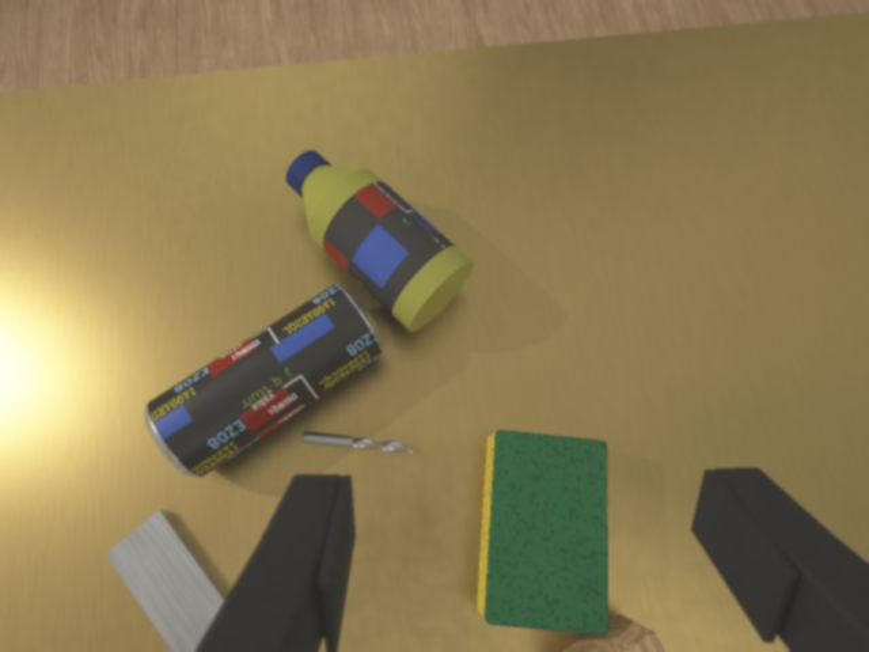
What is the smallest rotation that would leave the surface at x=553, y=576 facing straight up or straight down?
0°
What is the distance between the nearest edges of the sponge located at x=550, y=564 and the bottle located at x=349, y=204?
3 inches
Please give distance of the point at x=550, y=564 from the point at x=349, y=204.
9 inches
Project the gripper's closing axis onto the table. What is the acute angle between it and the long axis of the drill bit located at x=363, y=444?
7°
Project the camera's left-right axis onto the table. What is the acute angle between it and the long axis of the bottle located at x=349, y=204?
44°
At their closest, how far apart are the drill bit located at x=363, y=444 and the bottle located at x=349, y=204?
3 inches
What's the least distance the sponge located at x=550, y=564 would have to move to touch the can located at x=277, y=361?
3 inches
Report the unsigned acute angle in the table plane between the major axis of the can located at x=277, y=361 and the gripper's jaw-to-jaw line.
36°
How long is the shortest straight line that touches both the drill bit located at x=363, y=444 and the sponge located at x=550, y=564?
2 inches
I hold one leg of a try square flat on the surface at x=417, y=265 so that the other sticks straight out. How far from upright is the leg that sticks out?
11°
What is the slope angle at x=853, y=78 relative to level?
0°
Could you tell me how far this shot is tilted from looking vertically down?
18°
